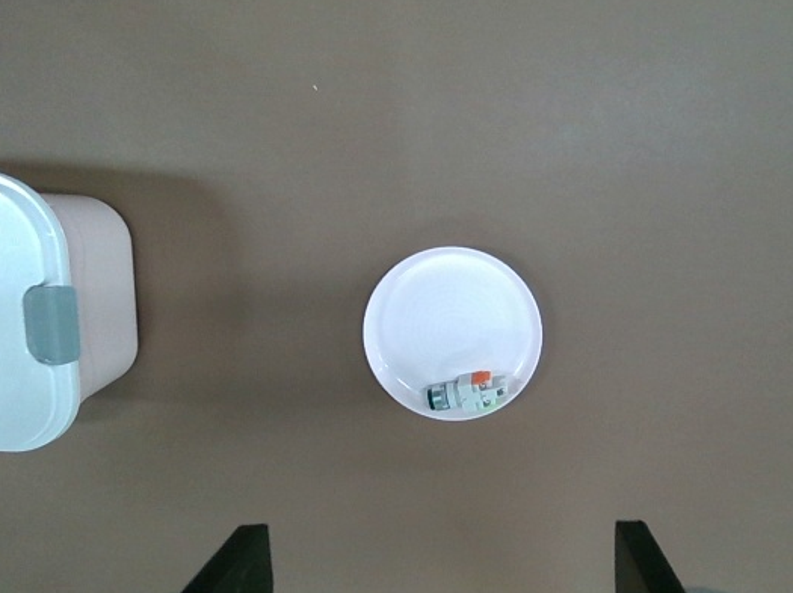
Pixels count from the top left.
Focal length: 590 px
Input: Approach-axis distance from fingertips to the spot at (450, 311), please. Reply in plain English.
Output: Something like 44.6 cm.
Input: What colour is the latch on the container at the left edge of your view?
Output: The latch is a greyish blue-green.
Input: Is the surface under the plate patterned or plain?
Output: Plain, with no obvious pattern
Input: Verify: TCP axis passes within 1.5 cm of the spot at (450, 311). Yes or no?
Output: No.
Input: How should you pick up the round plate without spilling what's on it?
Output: Grip it gently by the rim and keep it level as you lift so the small item doesn't slide off.
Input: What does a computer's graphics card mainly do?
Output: It processes and produces the images that are shown on the screen.
